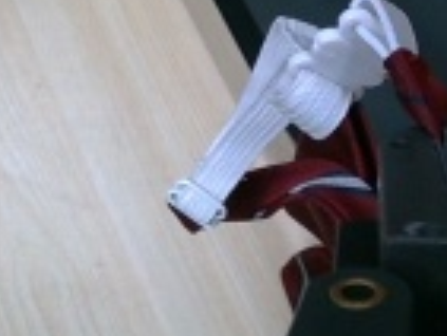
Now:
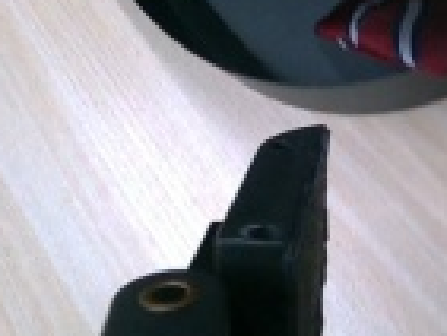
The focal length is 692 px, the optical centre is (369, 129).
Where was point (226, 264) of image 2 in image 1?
on the gripper
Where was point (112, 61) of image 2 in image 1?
[216, 133]
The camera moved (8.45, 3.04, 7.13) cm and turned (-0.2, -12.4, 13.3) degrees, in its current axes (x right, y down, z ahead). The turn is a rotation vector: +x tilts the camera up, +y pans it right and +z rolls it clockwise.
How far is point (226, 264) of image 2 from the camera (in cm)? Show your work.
Same point in image 1: it moves with the camera, so can't triangulate
Depth ≈ 7.1 cm
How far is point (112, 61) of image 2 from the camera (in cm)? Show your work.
Same point in image 1: (216, 133)
Lens distortion: small
Without the rotation = (216, 133) rotated by (0.2, 12.4, -13.3) degrees = (371, 148)
Disparity in x = 371 - 112 = 259 px
Pixels from centre = 371 - 369 = 2 px
Depth = (focal length * move right - pixels from centre * move ahead) / disparity = (692 * 8.45 - 2 * 7.13) / 259 = (5847.4 - 14.26) / 259 = 5833.14 / 259 = 22.5 cm
